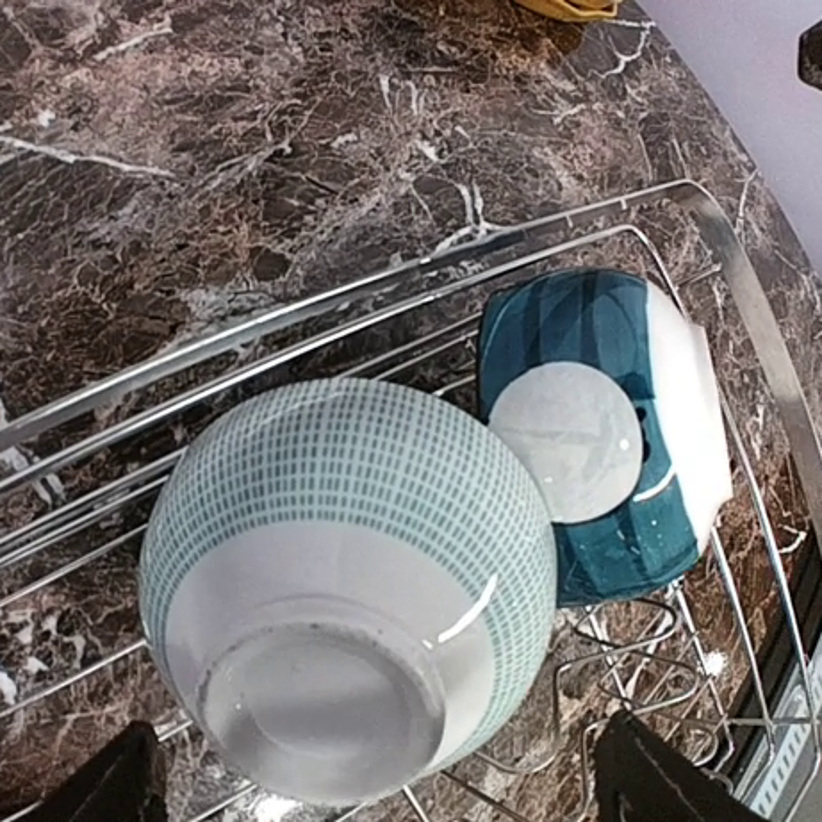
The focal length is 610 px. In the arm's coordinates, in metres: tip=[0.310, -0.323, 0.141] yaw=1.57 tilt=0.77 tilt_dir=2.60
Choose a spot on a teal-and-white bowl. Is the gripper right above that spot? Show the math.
Teal-and-white bowl: pixel (350, 566)
Where the gripper would land: (343, 732)
Offset right in the picture ≈ 0.000 m
Offset up in the picture ≈ 0.032 m
Picture right, in the arm's axes = (cos(yaw), sin(yaw)) = (cos(1.57), sin(1.57)) = (0.001, 1.000)
Picture up, in the arm's axes = (-sin(yaw), cos(yaw)) = (-1.000, 0.001)
Move = offset right * picture right + offset up * picture up = 0.000 * (0.001, 1.000) + 0.032 * (-1.000, 0.001) = (-0.032, 0.000) m
Goal = tip + move = (0.310, -0.323) + (-0.032, 0.000) = (0.278, -0.323) m
Length of the move = sqrt((-0.032)^2 + 0.000^2) = 0.032 m
Lined up (within 0.02 m)? 0.032 >= 0.02, so no
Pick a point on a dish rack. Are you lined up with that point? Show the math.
Dish rack: pixel (402, 325)
Where the gripper would land: (343, 732)
Offset right in the picture ≈ 0.074 m
Offset up in the picture ≈ 0.134 m
Picture right, in the arm's axes = (cos(yaw), sin(yaw)) = (cos(1.57), sin(1.57)) = (0.001, 1.000)
Picture up, in the arm's axes = (-sin(yaw), cos(yaw)) = (-1.000, 0.001)
Move = offset right * picture right + offset up * picture up = 0.074 * (0.001, 1.000) + 0.134 * (-1.000, 0.001) = (-0.134, 0.074) m
Goal = tip + move = (0.310, -0.323) + (-0.134, 0.074) = (0.176, -0.249) m
Length of the move = sqrt((-0.134)^2 + 0.074^2) = 0.153 m
Lined up (within 0.02 m)? 0.153 >= 0.02, so no
